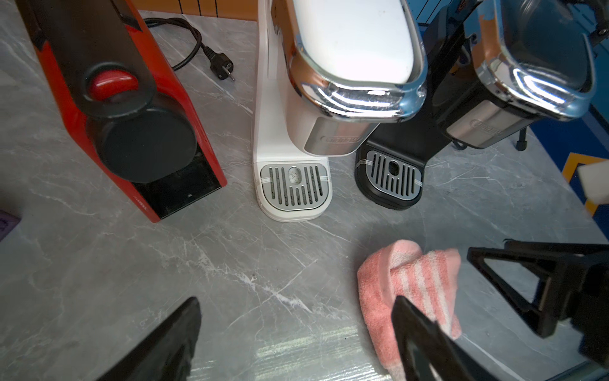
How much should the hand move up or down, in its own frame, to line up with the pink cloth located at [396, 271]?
down 11.2 centimeters

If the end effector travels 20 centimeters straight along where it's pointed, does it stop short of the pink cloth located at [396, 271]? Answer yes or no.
no

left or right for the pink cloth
right

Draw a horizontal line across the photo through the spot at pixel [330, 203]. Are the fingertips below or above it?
below

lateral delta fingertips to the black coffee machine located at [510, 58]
right 16.4 centimeters

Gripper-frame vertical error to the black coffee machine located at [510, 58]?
up 9.6 centimeters

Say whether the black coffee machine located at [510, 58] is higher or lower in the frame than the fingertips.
higher

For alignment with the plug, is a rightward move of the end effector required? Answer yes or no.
no

